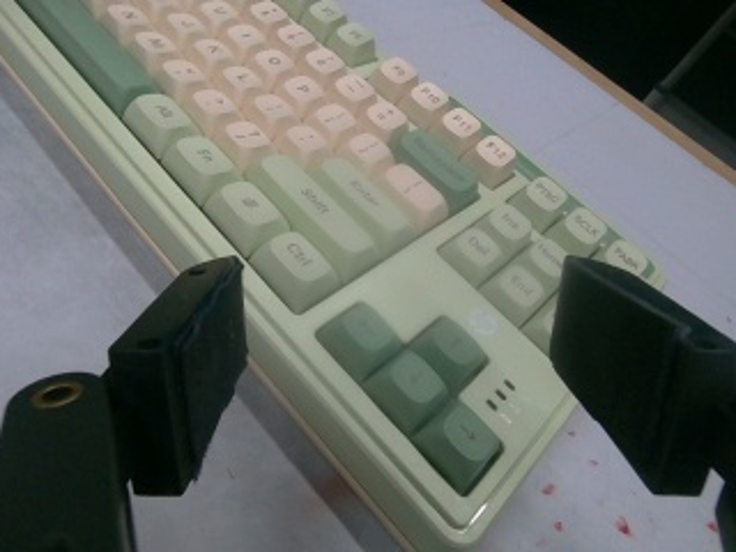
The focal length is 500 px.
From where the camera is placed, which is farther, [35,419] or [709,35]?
[709,35]

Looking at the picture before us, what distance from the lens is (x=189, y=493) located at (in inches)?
4.87

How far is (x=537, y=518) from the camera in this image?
6.00 inches

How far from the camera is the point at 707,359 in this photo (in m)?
0.068

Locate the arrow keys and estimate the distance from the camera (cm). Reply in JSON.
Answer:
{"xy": [415, 373], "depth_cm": 13.4}

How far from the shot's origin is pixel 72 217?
0.526ft

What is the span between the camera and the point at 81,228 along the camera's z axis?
159 millimetres

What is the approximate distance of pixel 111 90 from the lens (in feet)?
0.546

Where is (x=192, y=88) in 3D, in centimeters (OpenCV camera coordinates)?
(-6.3, -6.7, 17.6)

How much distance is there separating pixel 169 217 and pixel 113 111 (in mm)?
50

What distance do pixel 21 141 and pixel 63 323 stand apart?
0.078 metres

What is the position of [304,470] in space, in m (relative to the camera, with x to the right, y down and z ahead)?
(-0.017, 0.053, 0.137)

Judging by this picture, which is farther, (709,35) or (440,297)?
(709,35)

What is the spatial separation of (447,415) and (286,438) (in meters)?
0.046

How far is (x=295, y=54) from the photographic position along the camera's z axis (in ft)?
0.686

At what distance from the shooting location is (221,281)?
0.088 meters

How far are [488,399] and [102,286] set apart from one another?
0.119 meters

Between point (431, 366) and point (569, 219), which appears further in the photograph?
point (569, 219)
